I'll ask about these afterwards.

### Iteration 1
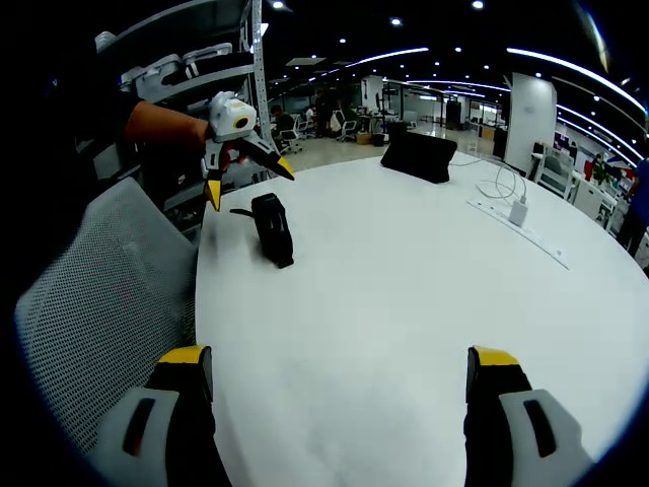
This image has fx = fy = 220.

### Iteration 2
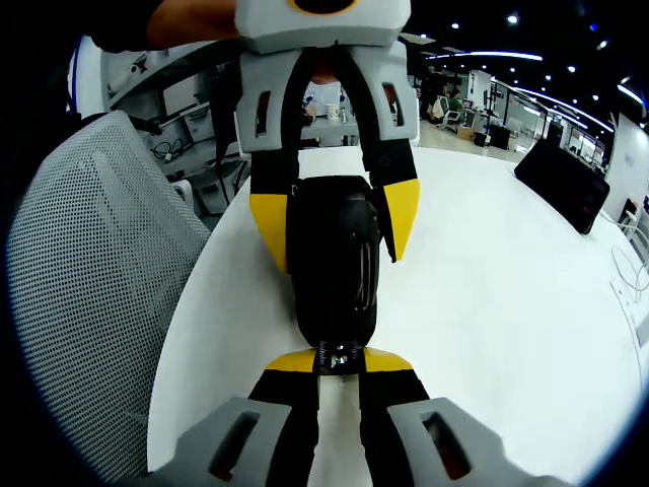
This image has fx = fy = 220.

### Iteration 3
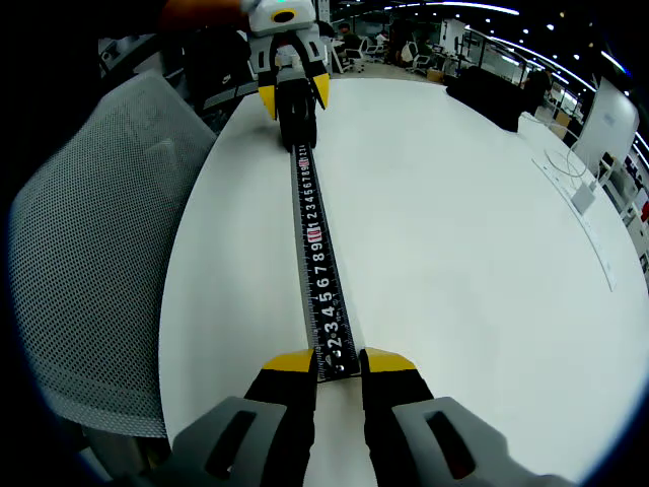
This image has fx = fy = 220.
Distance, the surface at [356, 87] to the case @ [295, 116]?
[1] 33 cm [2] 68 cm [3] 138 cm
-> [1] 33 cm
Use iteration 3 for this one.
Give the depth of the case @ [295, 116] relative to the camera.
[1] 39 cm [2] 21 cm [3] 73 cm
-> [2] 21 cm
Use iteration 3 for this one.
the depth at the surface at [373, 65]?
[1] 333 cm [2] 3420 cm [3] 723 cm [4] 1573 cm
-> [1] 333 cm
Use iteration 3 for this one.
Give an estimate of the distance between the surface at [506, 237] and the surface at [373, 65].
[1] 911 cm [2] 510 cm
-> [2] 510 cm
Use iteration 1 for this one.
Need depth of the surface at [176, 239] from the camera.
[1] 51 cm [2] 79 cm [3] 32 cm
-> [3] 32 cm
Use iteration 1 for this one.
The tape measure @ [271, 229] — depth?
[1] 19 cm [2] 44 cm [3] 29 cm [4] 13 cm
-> [3] 29 cm
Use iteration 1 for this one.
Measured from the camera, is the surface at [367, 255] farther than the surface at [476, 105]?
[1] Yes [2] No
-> [2] No
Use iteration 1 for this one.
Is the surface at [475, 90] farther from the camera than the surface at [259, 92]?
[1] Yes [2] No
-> [1] Yes
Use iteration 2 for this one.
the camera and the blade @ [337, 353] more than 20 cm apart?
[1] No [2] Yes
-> [1] No
